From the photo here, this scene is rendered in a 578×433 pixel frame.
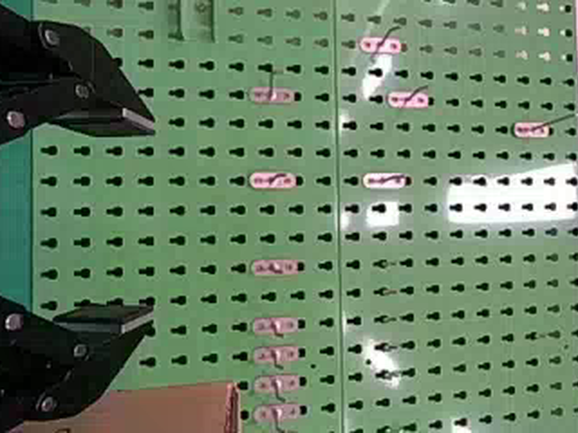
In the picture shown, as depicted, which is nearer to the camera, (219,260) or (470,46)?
(219,260)

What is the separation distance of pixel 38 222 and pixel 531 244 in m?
0.96

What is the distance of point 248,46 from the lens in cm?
75.3

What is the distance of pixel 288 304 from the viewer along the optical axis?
0.74 m

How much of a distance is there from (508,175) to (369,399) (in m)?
0.54

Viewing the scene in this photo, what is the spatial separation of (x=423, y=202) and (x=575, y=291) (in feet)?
1.29

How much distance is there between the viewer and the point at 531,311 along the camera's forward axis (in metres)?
0.79

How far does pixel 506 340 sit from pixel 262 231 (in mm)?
562

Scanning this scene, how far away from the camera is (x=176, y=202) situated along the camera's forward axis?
2.412ft

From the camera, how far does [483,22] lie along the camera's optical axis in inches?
31.16

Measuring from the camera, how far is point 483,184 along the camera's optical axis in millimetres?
789

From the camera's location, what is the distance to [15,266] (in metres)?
0.71

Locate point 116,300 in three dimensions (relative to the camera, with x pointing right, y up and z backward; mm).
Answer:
(-314, -154, -736)

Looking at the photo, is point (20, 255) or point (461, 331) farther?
point (461, 331)

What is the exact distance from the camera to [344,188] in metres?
0.76

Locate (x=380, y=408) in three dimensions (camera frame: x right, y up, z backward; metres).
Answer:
(0.181, -0.379, -0.751)

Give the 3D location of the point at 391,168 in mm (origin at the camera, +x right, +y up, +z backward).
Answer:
(205, 96, -768)

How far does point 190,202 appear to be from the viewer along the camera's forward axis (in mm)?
738

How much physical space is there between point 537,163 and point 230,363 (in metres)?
0.75

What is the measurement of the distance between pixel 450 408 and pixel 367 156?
53.9cm
